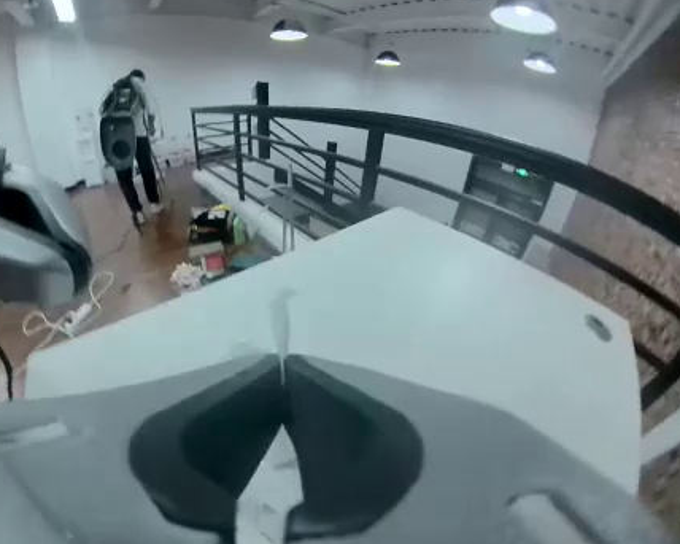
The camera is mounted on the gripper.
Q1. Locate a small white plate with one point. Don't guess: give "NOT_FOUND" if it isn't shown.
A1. NOT_FOUND

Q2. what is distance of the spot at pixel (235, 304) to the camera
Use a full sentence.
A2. The camera is separated from the spot at pixel (235, 304) by 0.30 metres.

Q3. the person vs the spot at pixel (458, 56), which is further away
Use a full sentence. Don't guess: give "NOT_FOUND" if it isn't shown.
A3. Comparing the person with the spot at pixel (458, 56), the object at greater depth is the spot at pixel (458, 56).

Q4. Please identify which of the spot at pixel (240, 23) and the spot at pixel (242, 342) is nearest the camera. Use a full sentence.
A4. Between the spot at pixel (240, 23) and the spot at pixel (242, 342), the one closer to the camera is the spot at pixel (242, 342).

